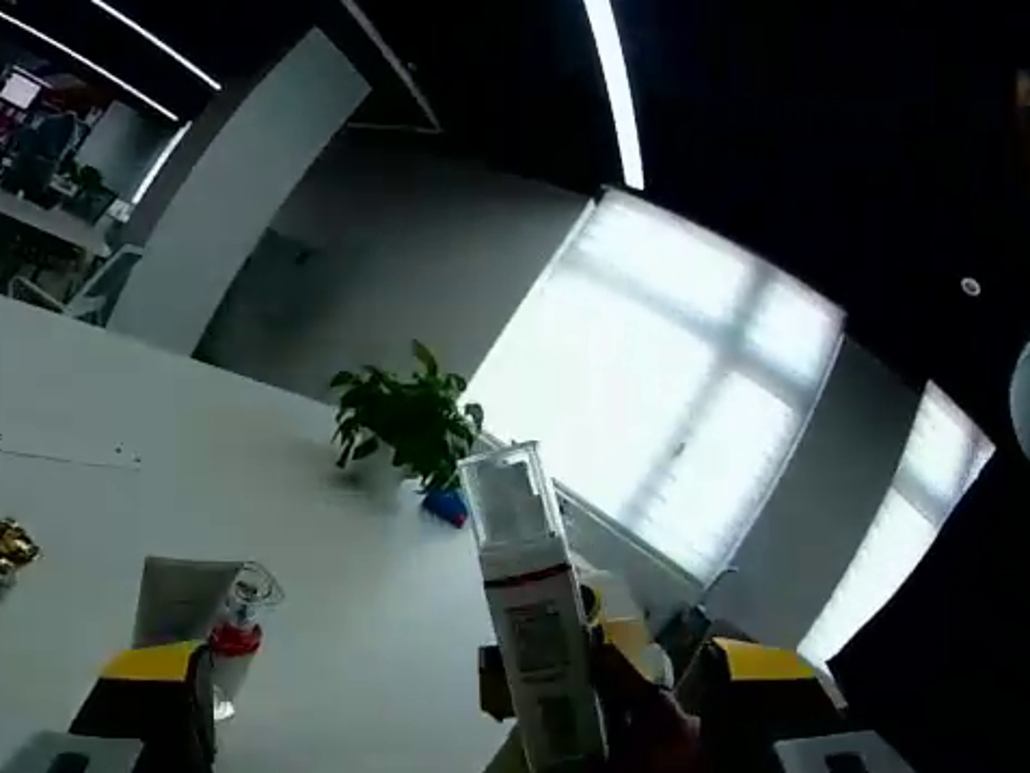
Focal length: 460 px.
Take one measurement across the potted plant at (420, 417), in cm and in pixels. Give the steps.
True size ~ 35.7 cm
Edges: (341, 392), (477, 435)
Apparent size = sqrt((477 - 341)**2 + (435 - 392)**2) = 143 px
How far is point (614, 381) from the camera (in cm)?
243.4
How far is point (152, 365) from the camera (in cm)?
88.2
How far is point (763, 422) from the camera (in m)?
2.082
